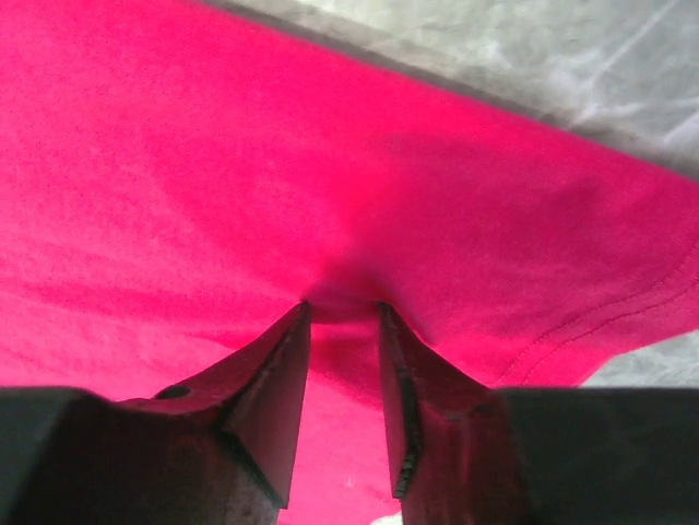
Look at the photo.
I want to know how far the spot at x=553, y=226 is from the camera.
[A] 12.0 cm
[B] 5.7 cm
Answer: [A]
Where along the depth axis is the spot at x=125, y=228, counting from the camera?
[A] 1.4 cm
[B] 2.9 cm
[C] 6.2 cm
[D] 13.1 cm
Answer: [D]
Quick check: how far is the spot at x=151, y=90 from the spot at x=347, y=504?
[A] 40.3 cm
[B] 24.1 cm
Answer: [B]
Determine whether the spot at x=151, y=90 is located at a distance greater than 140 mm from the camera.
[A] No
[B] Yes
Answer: [A]
